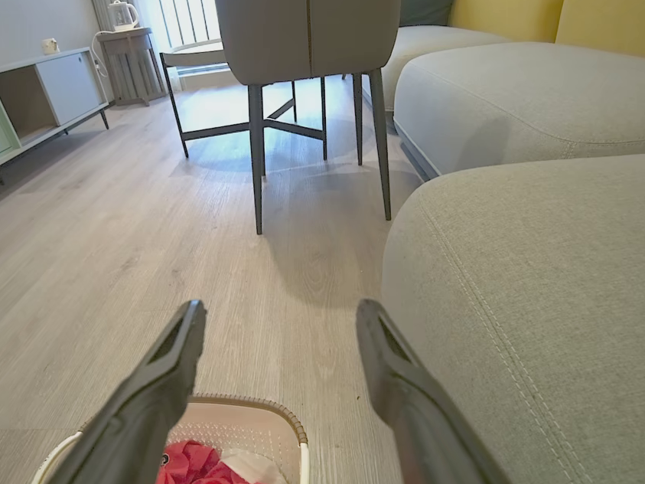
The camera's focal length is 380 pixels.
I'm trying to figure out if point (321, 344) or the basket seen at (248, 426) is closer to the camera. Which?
the basket seen at (248, 426)
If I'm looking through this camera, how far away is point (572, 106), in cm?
approximately 72.4 centimeters
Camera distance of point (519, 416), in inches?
approximately 10.6 inches
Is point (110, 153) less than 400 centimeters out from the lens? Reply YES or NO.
YES
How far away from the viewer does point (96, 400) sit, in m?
approximately 0.649 meters
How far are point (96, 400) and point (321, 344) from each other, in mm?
approximately 437 millimeters
